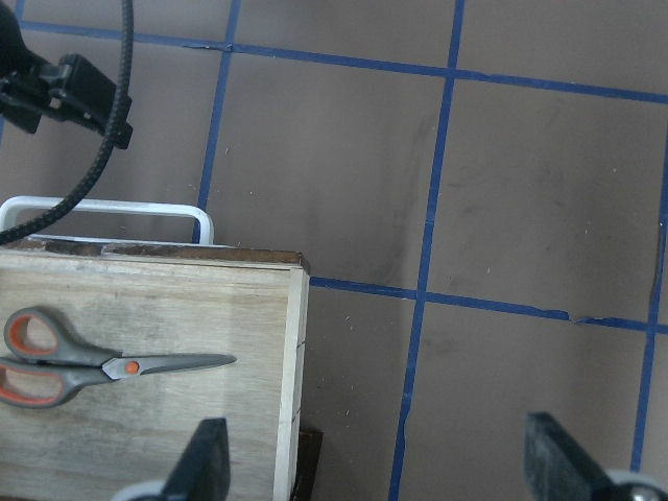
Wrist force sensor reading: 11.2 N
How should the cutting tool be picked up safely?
By the handles, keeping clear of the blades
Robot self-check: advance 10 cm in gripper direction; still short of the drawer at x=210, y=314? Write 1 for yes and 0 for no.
1
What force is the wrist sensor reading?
11.2 N
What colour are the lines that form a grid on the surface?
Dark blue
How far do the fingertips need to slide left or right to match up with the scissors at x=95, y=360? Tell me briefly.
Best guess: 20.7 cm to the left.
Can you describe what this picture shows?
A pair of scissors lies in an open wooden drawer with a white handle, next to a grey-brown surface marked with a blue grid, with dark gripper parts and a cable at the edges of the view.
